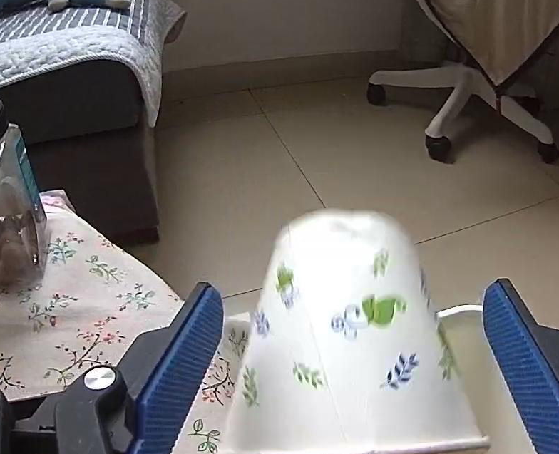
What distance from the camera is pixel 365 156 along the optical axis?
1013mm

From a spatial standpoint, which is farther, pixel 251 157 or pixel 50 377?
pixel 251 157

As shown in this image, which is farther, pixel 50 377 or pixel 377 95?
pixel 377 95

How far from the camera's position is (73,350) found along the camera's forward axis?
0.327 metres

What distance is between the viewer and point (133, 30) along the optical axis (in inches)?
24.91

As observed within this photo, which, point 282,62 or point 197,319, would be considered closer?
point 197,319

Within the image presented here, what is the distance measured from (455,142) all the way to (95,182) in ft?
2.840

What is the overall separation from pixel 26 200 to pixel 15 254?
50 millimetres

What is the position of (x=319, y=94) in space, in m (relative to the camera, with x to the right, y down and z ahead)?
(0.113, -0.393, 1.266)

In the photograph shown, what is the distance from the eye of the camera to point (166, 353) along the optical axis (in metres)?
0.086

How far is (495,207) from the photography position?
870mm

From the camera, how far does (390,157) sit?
1012 mm

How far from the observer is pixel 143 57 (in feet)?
1.972

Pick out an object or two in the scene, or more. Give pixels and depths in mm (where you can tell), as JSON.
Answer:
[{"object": "white paper cup", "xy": [353, 342]}, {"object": "floral tablecloth", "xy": [78, 349], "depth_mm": 327}]

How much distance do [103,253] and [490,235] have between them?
2.319 feet

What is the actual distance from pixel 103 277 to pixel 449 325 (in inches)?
12.66

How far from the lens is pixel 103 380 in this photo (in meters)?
0.075

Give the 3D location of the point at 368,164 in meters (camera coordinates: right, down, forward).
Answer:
(0.204, -0.142, 0.990)
